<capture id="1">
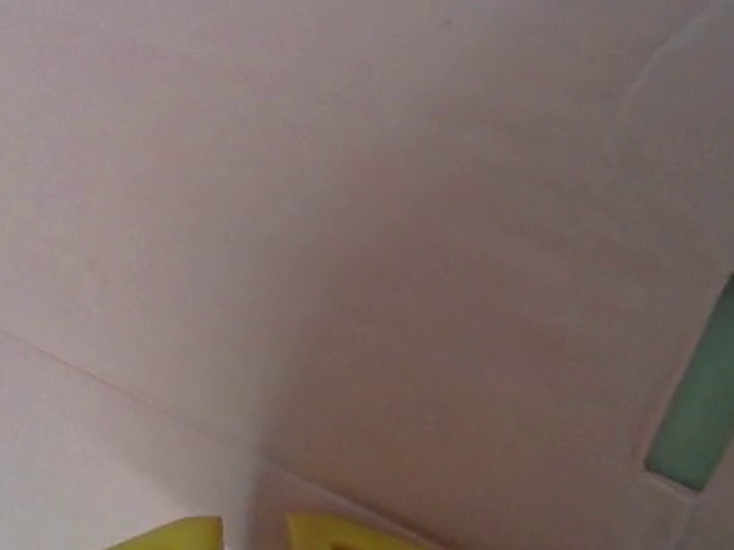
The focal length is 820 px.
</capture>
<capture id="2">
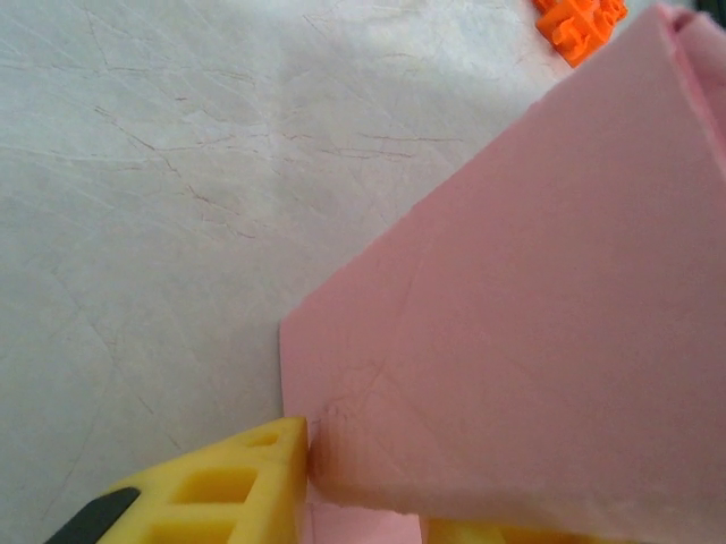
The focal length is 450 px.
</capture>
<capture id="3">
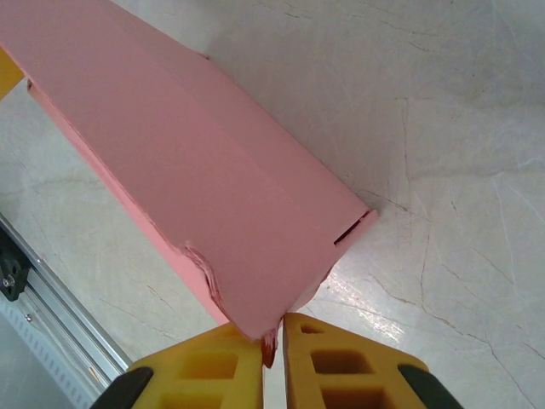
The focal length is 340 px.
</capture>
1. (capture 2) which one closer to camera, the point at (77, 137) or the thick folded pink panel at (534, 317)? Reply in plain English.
The thick folded pink panel at (534, 317) is closer to the camera.
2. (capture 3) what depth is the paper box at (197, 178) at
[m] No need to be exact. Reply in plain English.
0.09 meters from the camera.
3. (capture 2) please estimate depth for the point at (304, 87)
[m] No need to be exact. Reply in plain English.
Looks like 0.14 meters.
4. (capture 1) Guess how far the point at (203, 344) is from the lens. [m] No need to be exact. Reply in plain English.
0.09 meters.
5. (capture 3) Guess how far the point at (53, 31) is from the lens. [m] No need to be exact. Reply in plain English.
Its depth is about 0.10 meters.
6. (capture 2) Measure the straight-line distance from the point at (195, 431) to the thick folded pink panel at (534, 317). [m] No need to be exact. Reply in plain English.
Roughly 0.08 meters.
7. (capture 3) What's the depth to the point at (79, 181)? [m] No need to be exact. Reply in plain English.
0.31 meters.
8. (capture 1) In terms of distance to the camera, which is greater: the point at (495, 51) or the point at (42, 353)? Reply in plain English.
The more distant is the point at (42, 353).
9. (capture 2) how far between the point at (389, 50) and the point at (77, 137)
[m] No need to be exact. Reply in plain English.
Close to 0.11 meters.
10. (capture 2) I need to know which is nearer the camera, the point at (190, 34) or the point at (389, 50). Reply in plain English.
The point at (190, 34) sits closer.
